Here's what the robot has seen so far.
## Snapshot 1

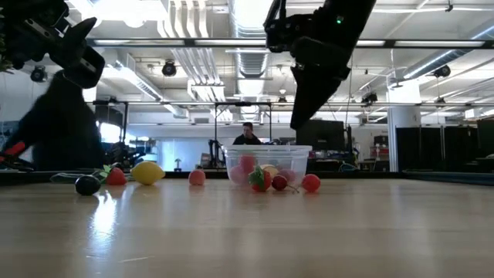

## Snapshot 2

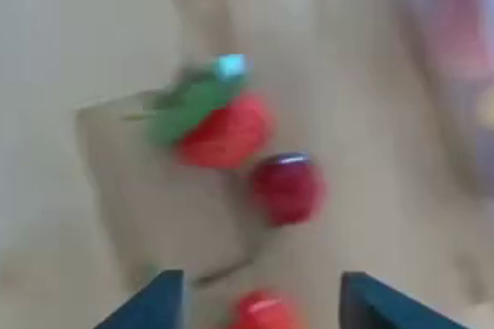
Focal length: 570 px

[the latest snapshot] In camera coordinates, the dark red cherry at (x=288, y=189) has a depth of 18.7 cm.
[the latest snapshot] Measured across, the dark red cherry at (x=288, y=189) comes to 2.3 cm.
